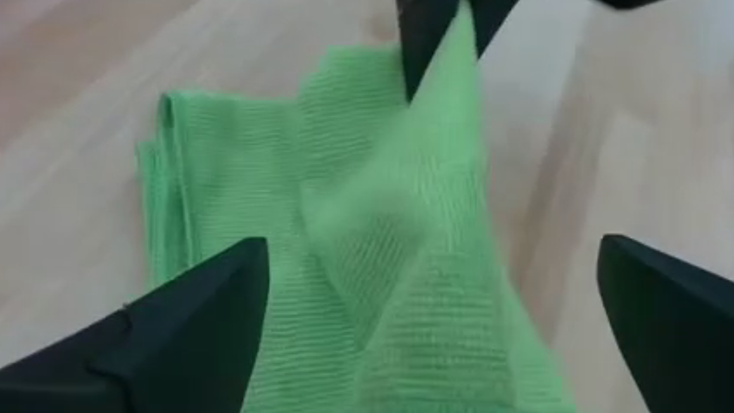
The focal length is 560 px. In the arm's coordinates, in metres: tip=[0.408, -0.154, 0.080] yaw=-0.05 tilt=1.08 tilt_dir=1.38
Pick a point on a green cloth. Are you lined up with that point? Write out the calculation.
Green cloth: pixel (406, 379)
Spot straight below the gripper: (388, 345)
Gap right in the picture ≈ 0.004 m
Gap up in the picture ≈ -0.008 m
Picture right, in the arm's axes = (cos(yaw), sin(yaw)) = (cos(-0.05), sin(-0.05)) = (0.999, -0.050)
Picture up, in the arm's axes = (-sin(yaw), cos(yaw)) = (0.050, 0.999)
Move = gap right × picture right + gap up × picture up = 0.004 × (0.999, -0.050) + (-0.008) × (0.050, 0.999) = (0.004, -0.008) m
New position = tip + move = (0.408, -0.154) + (0.004, -0.008) = (0.412, -0.162) m
Length of the move = √(0.004² + (-0.008)²) = 0.009 m
Lined up (within 0.02 m)? 0.009 < 0.02, so yes
